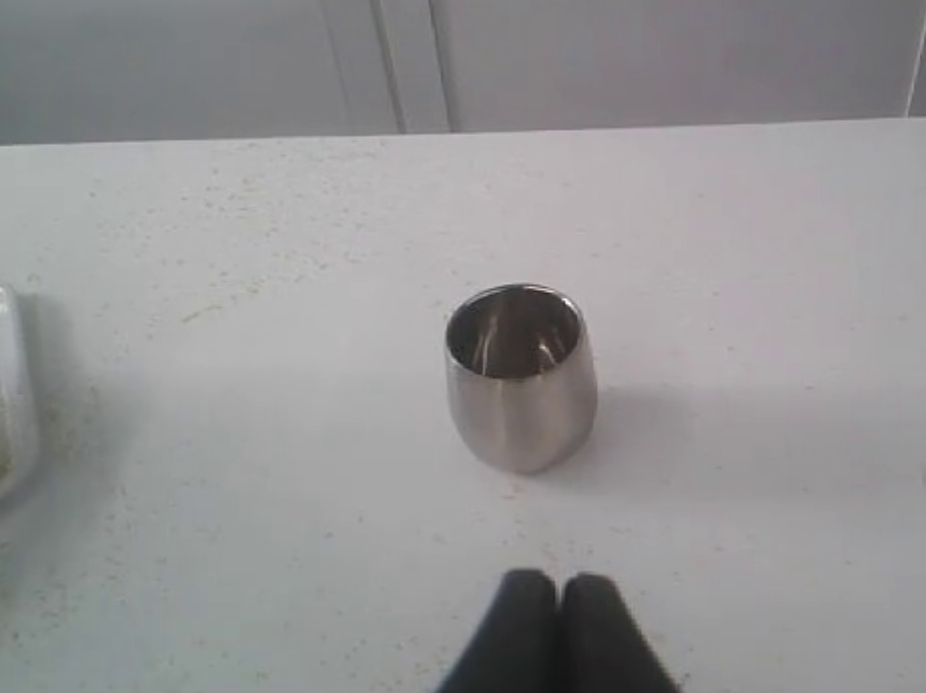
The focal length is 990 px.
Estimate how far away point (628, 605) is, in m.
0.444
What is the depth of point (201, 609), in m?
0.462
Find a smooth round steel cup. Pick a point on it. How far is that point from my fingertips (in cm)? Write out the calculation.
Where the fingertips would meet: at (554, 648), depth: about 12.0 cm
Smooth round steel cup: at (518, 351), depth: about 50.3 cm
Ahead = object depth - fingertip depth = 50.3 - 12.0 = 38.3 cm
Right of the fingertips: about -2.0 cm
Down from the fingertips: about -5.0 cm
Distance = sqrt(ahead^2 + right^2 + down^2) = sqrt(38.3^2 + (-2.0)^2 + (-5.0)^2) = 38.7 cm
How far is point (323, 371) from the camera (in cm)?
56.7
